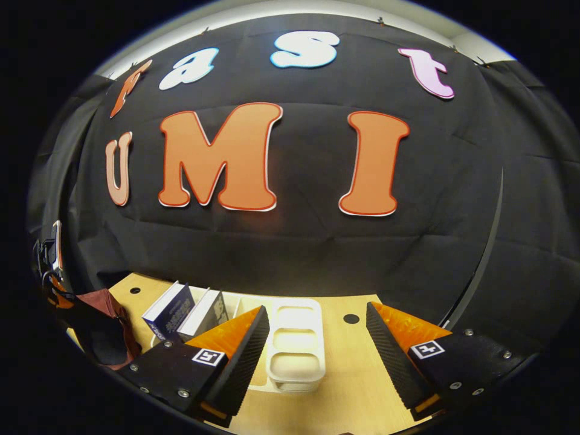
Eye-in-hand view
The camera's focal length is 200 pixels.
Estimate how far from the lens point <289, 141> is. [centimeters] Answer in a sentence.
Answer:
Seen from the camera, point <289, 141> lies at a depth of 43.2 centimeters.
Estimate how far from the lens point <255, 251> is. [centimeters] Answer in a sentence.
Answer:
Seen from the camera, point <255, 251> lies at a depth of 55.0 centimeters.
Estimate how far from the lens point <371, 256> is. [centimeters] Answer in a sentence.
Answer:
Seen from the camera, point <371, 256> lies at a depth of 55.8 centimeters.
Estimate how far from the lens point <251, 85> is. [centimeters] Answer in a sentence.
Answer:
Seen from the camera, point <251, 85> lies at a depth of 39.4 centimeters.
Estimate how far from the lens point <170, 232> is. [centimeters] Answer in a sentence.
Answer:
Seen from the camera, point <170, 232> lies at a depth of 54.1 centimeters.
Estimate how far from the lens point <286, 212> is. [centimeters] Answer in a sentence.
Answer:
Seen from the camera, point <286, 212> lies at a depth of 49.4 centimeters.
